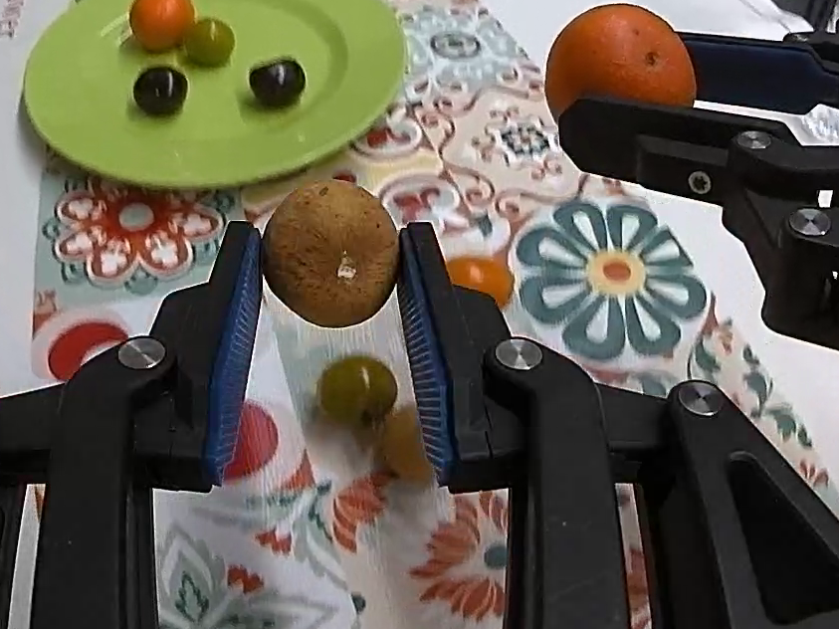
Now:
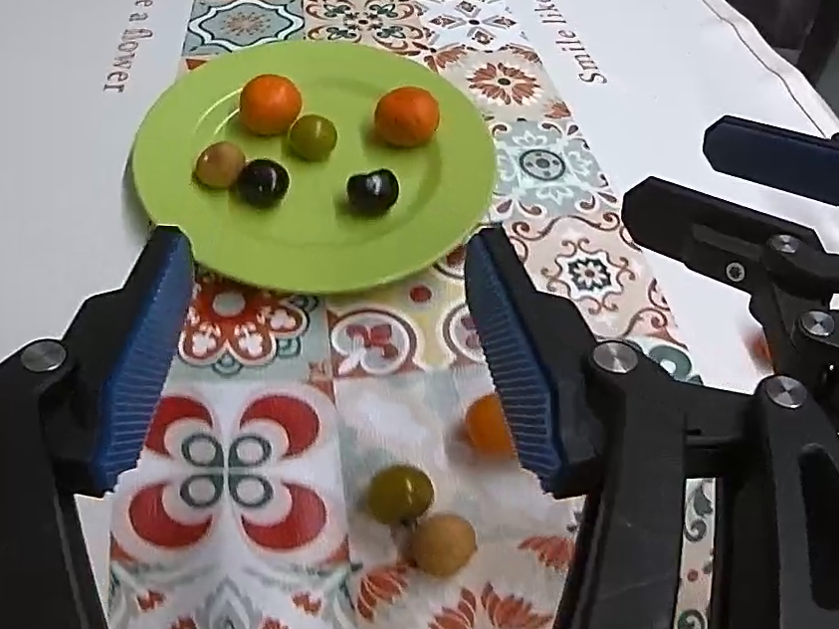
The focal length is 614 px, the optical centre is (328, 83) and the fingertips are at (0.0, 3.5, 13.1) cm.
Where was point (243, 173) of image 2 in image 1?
[138, 82]
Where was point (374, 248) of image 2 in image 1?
[286, 135]
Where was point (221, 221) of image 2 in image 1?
[120, 133]
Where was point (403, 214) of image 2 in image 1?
[313, 101]
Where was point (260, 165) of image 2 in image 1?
[155, 72]
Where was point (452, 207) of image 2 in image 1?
[364, 90]
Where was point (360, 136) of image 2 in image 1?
[259, 36]
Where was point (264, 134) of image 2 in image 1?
[159, 50]
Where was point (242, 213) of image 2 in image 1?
[141, 122]
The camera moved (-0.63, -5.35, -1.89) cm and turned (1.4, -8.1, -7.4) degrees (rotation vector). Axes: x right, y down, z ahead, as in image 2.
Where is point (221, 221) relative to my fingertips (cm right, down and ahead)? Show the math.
In image 1: (120, 133)
Lens distortion: small
With the camera's turn undone = (120, 133) rotated by (-1.4, 8.1, 7.4) degrees = (207, 125)
Parallax in y = 125 - 221 = -96 px
Pixels from centre = 125 - 83 = 42 px
Depth = (focal length * move down - pixels from centre * move ahead) / parallax = (614 * (-5.35) - 42 * (-1.89)) / (-96) = (-3284.9 - (-79.38)) / (-96) = -3205.52 / (-96) = 33.4 cm
Right of the camera ≈ -6.0 cm
Down from the camera ≈ 7.7 cm
Offset = (right, down, depth) - fingertips = (-6.0, 7.7, 33.4) - (0.0, 3.5, 13.1) = (-6.0, 4.2, 20.3) cm
Would the fingertips close on that exact spot? no
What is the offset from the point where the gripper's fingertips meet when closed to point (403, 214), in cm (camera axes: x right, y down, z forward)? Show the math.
In image 1: (313, 101)
Lens distortion: small
With the camera's turn undone = (313, 101) rotated by (-1.4, 8.1, 7.4) degrees = (397, 120)
Parallax in y = 120 - 214 = -94 px
Pixels from centre = 120 - 83 = 37 px
Depth = (focal length * move down - pixels from centre * move ahead) / parallax = (614 * (-5.35) - 37 * (-1.89)) / (-94) = (-3284.9 - (-69.93)) / (-94) = -3214.97 / (-94) = 34.2 cm
Right of the camera ≈ 4.3 cm
Down from the camera ≈ 7.4 cm
Offset = (right, down, depth) - fingertips = (4.3, 7.4, 34.2) - (0.0, 3.5, 13.1) = (4.3, 3.9, 21.1) cm
Would the fingertips close on that exact spot? no
